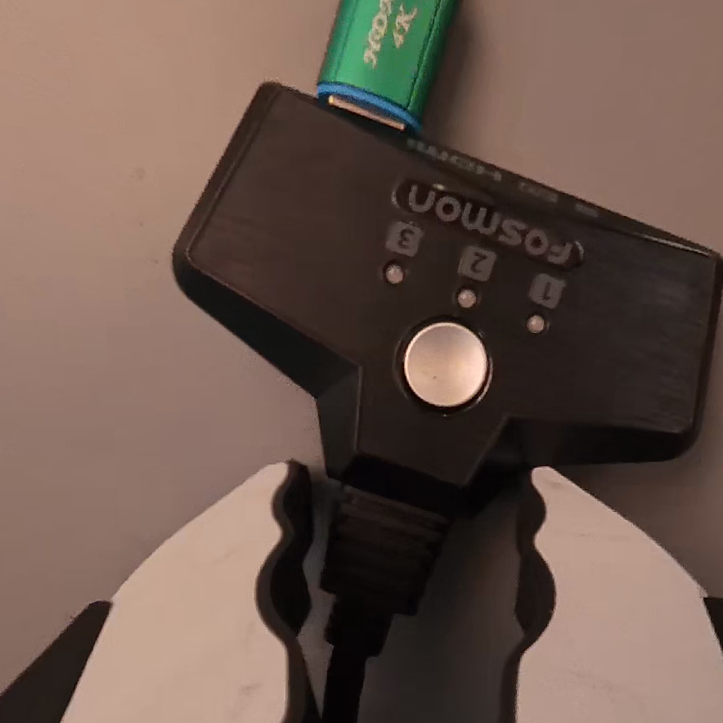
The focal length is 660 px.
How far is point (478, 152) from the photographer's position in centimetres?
14.3

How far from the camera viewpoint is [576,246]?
0.121m

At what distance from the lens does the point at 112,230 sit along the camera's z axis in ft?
0.497

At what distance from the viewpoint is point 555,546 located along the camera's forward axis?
0.319ft

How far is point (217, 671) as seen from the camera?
75 mm

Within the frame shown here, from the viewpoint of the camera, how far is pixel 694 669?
72mm

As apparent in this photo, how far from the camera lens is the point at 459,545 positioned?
142mm

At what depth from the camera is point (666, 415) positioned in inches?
4.55

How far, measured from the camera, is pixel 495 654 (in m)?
0.141
